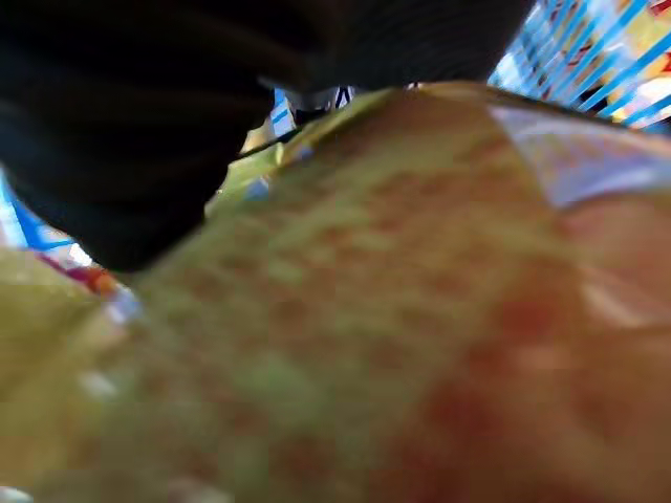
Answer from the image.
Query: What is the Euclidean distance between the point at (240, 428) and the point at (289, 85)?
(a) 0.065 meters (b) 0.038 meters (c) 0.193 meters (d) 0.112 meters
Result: a
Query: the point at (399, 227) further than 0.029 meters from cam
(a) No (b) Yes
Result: b
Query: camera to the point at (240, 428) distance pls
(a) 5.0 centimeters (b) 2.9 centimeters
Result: a
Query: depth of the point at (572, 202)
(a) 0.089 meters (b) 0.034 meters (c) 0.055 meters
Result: c
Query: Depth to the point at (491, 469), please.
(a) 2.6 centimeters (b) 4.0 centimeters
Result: b
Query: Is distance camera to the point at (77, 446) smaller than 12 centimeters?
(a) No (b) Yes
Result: b
